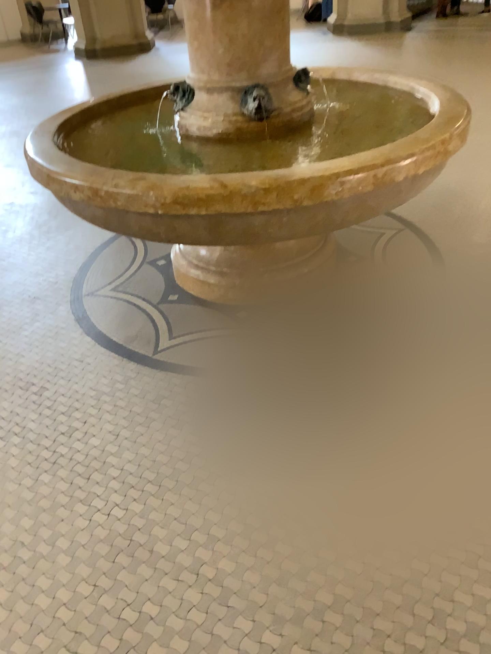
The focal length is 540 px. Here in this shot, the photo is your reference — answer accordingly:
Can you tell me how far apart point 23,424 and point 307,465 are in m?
1.08

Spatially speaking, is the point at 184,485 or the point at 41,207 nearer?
the point at 184,485

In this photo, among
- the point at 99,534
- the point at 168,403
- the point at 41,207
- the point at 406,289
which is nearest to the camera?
the point at 99,534

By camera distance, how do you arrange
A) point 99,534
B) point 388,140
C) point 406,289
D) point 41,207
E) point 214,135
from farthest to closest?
point 41,207, point 406,289, point 388,140, point 214,135, point 99,534

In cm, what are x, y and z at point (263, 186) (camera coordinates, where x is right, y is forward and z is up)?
(5, 176, 45)

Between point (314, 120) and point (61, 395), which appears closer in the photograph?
point (61, 395)

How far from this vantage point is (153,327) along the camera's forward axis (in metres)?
2.54

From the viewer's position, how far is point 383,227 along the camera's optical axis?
10.4 ft

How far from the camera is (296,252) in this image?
104 inches

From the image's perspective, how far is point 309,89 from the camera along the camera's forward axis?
9.71 feet

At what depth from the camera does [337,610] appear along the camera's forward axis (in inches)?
55.0

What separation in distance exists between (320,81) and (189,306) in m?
1.51

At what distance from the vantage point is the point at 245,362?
2283mm

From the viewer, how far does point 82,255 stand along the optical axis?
3.23m

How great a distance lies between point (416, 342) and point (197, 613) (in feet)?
4.59

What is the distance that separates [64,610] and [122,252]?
2116 millimetres

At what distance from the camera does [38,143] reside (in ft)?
7.72

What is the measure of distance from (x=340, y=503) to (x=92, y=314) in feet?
5.14

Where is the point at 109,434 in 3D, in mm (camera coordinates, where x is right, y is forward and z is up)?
(-500, 1988, -400)

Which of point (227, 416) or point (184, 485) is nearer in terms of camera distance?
point (184, 485)

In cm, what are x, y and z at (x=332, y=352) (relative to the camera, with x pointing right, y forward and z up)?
(36, 229, -12)

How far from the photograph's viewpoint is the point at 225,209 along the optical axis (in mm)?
1797

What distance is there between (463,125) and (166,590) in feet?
6.47
